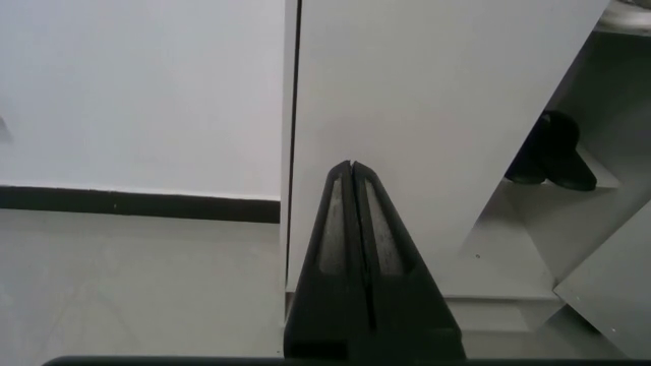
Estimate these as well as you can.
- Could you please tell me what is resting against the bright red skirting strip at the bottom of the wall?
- The strip is actually dark, not red.
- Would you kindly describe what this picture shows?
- A black two-fingered gripper points toward a white cabinet with an open compartment holding dark items, beside a white wall and a pale floor.
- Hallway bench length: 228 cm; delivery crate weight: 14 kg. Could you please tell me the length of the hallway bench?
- The hallway bench is 228 cm long.
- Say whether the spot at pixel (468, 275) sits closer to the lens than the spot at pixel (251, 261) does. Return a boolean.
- true
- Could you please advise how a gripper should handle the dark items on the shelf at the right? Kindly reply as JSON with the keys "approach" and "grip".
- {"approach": "move in slowly through the open side, keeping clear of the white panels", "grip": "close gently on one item at a time and lift it clear of the shelf before pulling out"}
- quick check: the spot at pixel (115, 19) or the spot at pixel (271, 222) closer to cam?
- the spot at pixel (115, 19)
